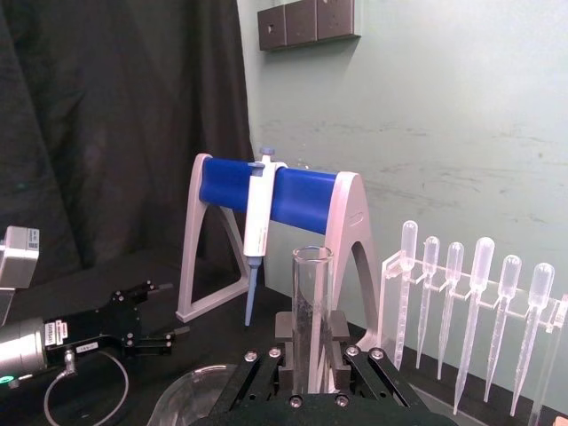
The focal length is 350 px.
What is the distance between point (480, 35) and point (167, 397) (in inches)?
27.30

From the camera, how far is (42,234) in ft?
2.285

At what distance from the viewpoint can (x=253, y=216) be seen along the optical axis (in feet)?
1.449

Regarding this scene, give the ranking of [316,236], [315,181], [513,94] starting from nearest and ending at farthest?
[315,181] < [513,94] < [316,236]

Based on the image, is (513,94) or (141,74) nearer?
(513,94)

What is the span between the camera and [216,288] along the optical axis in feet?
2.296

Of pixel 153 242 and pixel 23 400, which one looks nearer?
pixel 23 400

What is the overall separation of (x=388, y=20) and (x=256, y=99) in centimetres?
40.2

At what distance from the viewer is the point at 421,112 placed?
0.685m

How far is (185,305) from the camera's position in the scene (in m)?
0.593

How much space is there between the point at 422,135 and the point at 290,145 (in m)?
0.345

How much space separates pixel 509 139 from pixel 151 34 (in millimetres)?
746

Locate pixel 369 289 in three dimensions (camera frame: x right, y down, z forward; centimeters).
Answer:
(11.7, 10.3, 47.3)

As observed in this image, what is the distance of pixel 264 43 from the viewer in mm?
834

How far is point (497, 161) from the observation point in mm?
620

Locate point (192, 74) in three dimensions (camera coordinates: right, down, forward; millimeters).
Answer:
(-221, -335, 840)

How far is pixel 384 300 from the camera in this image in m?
0.378

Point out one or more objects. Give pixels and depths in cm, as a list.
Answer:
- tube (311, 283): 13.9 cm
